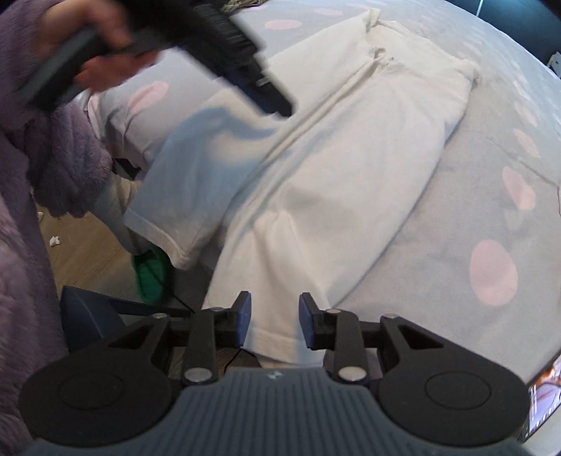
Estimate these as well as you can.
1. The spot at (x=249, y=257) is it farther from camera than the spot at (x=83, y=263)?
no
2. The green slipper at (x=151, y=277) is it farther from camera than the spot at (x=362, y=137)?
yes
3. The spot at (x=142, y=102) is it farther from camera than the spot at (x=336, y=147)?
yes
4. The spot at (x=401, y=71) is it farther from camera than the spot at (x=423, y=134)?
yes
